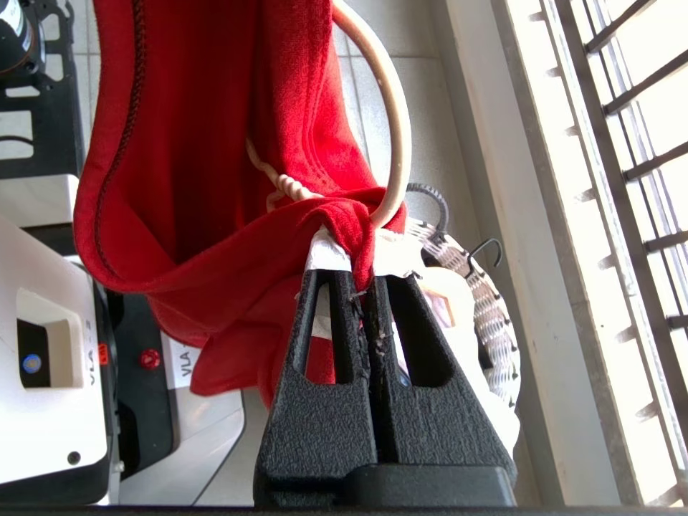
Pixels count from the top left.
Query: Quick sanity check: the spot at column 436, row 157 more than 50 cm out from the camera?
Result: Yes.
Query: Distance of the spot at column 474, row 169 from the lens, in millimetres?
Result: Close to 1147 mm.
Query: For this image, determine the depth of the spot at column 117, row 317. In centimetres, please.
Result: The depth is 66.0 cm.
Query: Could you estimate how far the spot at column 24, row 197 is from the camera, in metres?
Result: Somewhere near 0.438 m.
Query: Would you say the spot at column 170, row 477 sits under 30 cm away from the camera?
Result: No.
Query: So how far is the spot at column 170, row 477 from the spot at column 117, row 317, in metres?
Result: I'd say 0.237 m.
